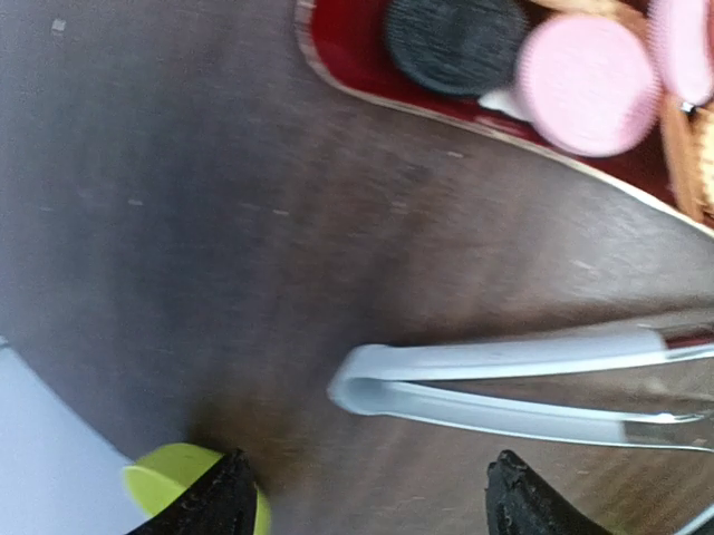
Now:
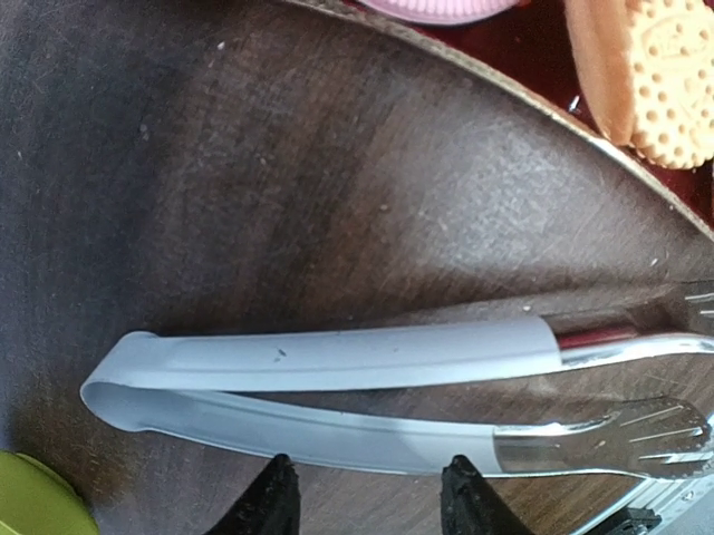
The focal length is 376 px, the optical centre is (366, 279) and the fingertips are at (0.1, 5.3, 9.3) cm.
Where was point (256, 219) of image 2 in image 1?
[477, 267]
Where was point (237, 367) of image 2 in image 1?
[468, 363]
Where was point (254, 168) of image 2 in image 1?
[478, 235]
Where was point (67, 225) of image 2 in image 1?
[323, 267]
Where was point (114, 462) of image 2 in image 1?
[308, 453]
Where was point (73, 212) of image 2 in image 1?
[330, 258]
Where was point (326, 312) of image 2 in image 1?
[521, 329]
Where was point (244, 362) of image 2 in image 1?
[473, 361]
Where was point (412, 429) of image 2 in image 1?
[565, 415]
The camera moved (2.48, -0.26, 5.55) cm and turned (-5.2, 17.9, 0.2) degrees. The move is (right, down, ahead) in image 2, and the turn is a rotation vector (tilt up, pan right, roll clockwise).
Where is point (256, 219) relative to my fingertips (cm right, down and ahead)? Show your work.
Same point in image 1: (477, 267)
Lens distortion: too large to triangulate
Estimated depth: about 8.9 cm
Right of the camera = (x - centre x) * depth / focal length = (256 - 366) * 8.9 / 376 = -2.6 cm
Down from the camera = (y - centre y) * depth / focal length = (219 - 279) * 8.9 / 376 = -1.4 cm
From the fingertips = (right, down, depth) - fingertips = (-2.6, -1.4, 8.9) - (0.1, 5.3, 9.3) = (-2.7, -6.7, -0.4) cm
Between the fingers? no
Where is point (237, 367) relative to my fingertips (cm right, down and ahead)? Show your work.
Same point in image 1: (468, 363)
Lens distortion: too large to triangulate
Estimated depth: about 8.4 cm
Right of the camera: about -3.1 cm
Down from the camera: about 2.1 cm
From the fingertips = (right, down, depth) - fingertips = (-3.1, 2.1, 8.4) - (0.1, 5.3, 9.3) = (-3.2, -3.2, -0.9) cm
Between the fingers? no
